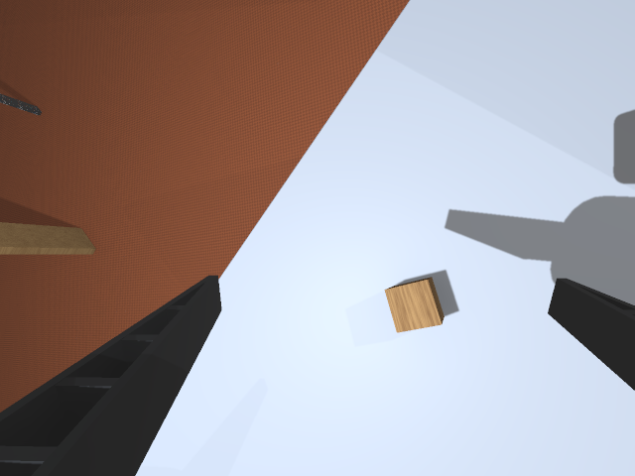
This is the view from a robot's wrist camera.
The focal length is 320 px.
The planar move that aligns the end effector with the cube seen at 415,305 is 47 millimeters right and 69 millimeters down.
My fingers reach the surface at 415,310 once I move 47 millimeters right, 73 millimeters down and 111 millimeters forward.
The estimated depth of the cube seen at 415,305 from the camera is 231 millimeters.
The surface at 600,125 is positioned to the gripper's right.
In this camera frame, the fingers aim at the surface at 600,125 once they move up.
